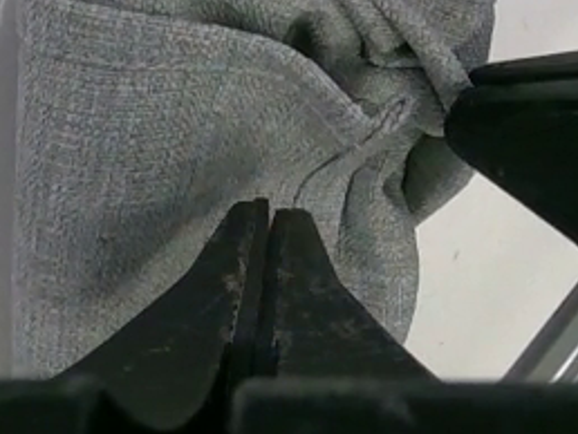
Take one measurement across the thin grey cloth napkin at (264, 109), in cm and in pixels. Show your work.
Real size ≈ 7.1 cm
Opposite edges: (20, 103), (441, 115)
Size in the image = √((441 − 20)² + (115 − 103)²) = 421 px
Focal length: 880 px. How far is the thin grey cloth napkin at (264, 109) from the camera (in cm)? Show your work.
Depth = focal length × real size ÷ size in the image = 880 × 7.1 ÷ 421 = 14.8 cm
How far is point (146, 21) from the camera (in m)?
0.13
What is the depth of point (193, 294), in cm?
10.0
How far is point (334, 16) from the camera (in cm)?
14.5
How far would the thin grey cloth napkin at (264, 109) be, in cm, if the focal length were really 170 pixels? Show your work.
Depth = focal length × real size ÷ size in the image = 170 × 7.1 ÷ 421 = 2.9 cm
